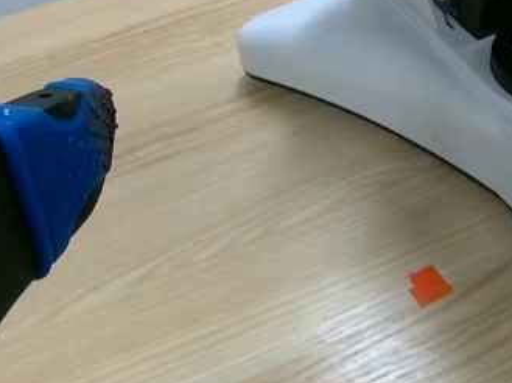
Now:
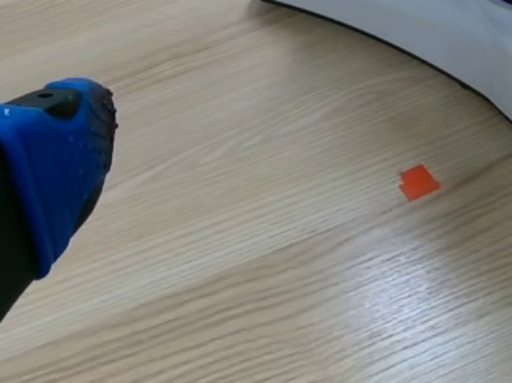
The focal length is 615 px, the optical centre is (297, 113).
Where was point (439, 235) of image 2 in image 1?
[456, 347]
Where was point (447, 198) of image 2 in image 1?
[461, 304]
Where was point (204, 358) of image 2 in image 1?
out of view
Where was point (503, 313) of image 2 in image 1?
out of view
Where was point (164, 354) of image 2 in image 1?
out of view
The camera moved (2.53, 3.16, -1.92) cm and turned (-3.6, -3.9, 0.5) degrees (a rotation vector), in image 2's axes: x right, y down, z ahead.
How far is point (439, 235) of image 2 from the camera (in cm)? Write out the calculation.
Match in image 1: (456, 347)
Lens distortion: small
Without the rotation = (456, 347) rotated by (3.6, 3.9, -0.5) degrees = (499, 306)
Disparity in y = 306 - 235 = 71 px
Pixels from centre = 306 - 113 = 193 px
Depth = (focal length * move down - pixels from centre * move ahead) / disparity = (615 * 3.16 - 193 * (-1.92)) / 71 = (1943.4 - (-370.56)) / 71 = 2313.96 / 71 = 32.6 cm
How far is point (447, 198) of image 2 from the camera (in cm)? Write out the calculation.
Match in image 1: (461, 304)
Lens distortion: small
Without the rotation = (461, 304) rotated by (3.6, 3.9, -0.5) degrees = (505, 264)
Disparity in y = 264 - 198 = 66 px
Pixels from centre = 264 - 113 = 151 px
Depth = (focal length * move down - pixels from centre * move ahead) / disparity = (615 * 3.16 - 151 * (-1.92)) / 66 = (1943.4 - (-289.92)) / 66 = 2233.32 / 66 = 33.8 cm
